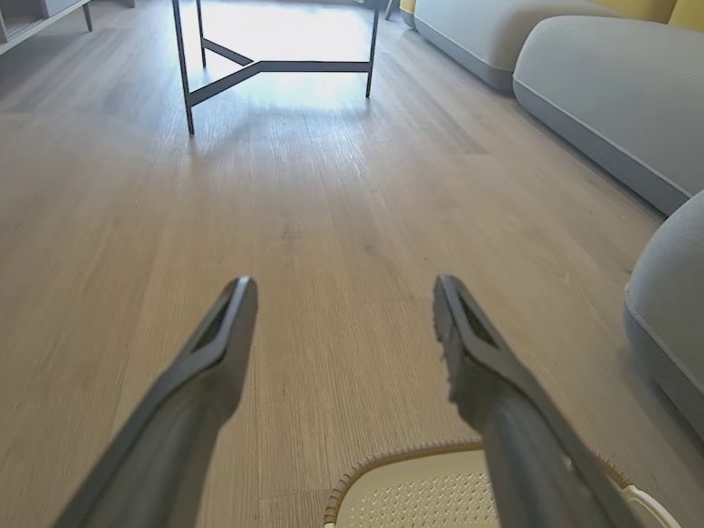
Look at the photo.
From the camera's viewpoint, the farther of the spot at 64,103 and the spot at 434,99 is the spot at 434,99.
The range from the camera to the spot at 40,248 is 863 mm.
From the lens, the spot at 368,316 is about 779 mm away.
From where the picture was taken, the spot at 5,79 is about 1517 mm away.
